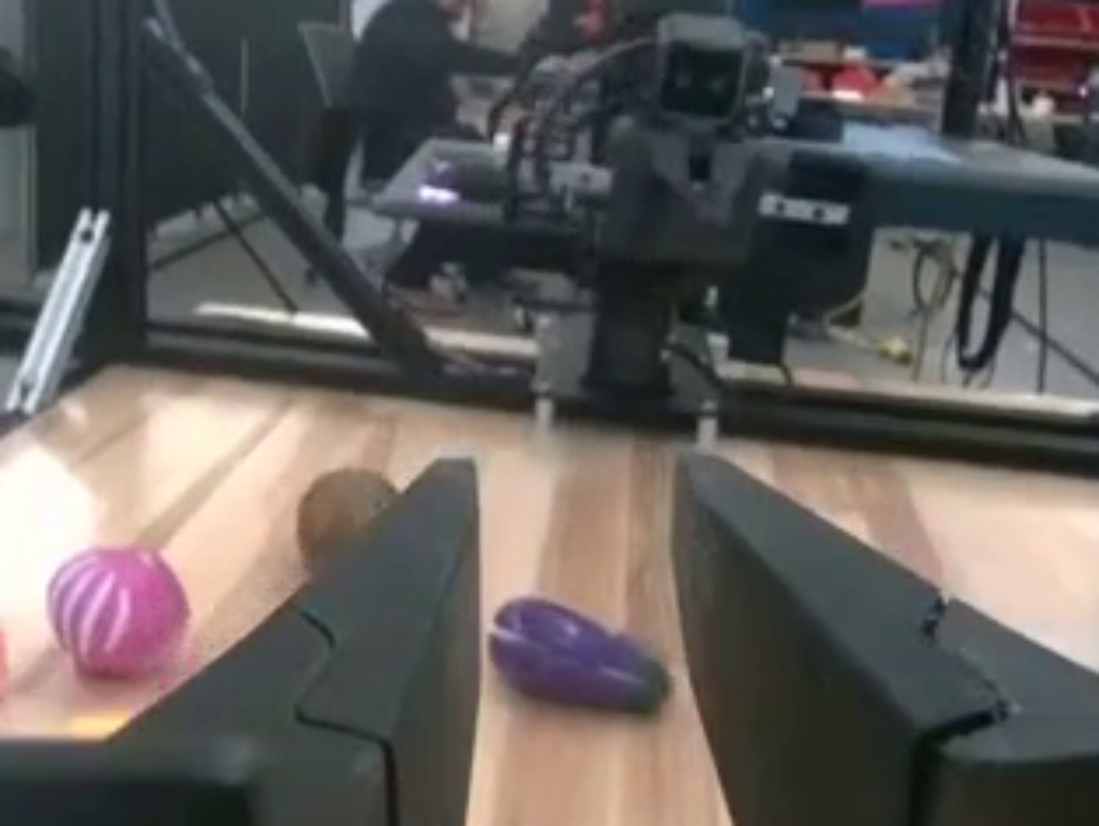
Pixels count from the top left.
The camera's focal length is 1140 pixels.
### How wide do my fingers need to spread to hold the magenta white-striped ball? I need it in cm.
5.0

### Between the magenta white-striped ball at (120,610) and the purple eggplant at (572,663), what's the distance? I need it in cm.
17.1

### What's the range from the camera to the purple eggplant? I need it in cm.
43.7

